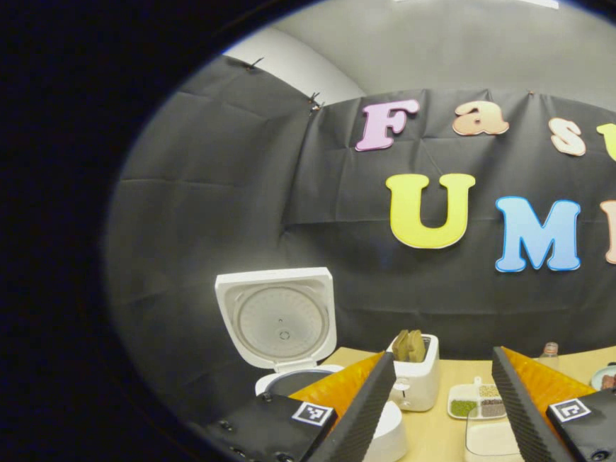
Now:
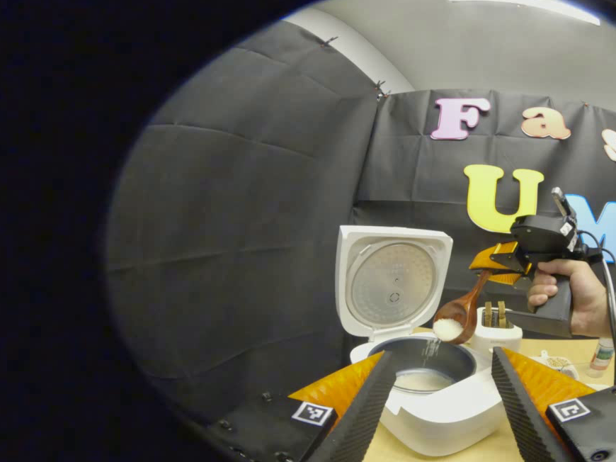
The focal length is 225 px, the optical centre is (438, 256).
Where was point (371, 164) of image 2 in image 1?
[298, 185]
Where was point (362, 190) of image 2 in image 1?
[290, 214]
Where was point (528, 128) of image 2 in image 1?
[460, 126]
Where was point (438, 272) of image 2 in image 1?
[326, 308]
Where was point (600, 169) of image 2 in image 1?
[547, 164]
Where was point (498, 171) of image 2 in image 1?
[423, 180]
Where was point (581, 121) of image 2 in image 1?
[524, 112]
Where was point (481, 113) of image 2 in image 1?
[409, 116]
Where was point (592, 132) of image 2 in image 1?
[538, 123]
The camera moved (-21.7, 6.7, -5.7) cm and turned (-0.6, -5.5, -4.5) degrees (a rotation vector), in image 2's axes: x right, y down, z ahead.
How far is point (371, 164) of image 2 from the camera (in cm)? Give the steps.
Same point in image 1: (298, 185)
Lens distortion: too large to triangulate
Depth by eye ≈ 100.3 cm
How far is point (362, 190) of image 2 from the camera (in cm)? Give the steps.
Same point in image 1: (290, 214)
Lens distortion: too large to triangulate
Depth by eye ≈ 100.1 cm
